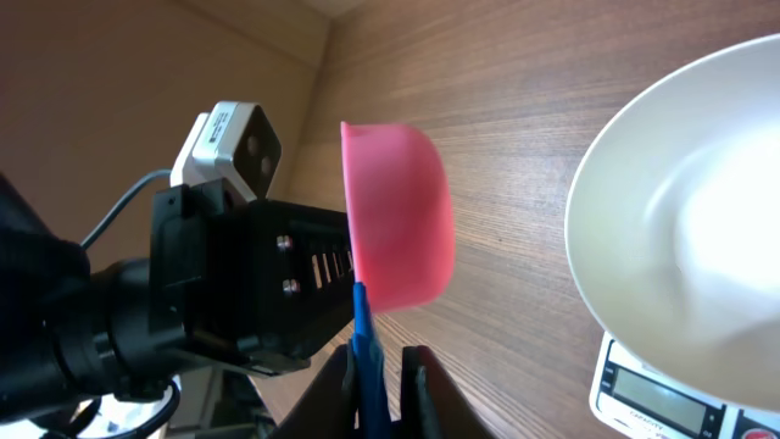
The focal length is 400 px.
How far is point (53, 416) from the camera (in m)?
0.180
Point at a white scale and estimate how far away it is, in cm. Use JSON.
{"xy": [651, 407], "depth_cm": 25.7}
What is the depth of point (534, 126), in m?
0.392
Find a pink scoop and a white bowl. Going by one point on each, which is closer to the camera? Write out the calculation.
Pink scoop: pixel (399, 205), depth ≈ 12.7 cm
White bowl: pixel (673, 206), depth ≈ 24.9 cm
Comparison: 12.7 < 24.9
Closer to the camera: pink scoop
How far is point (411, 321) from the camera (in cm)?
47.7
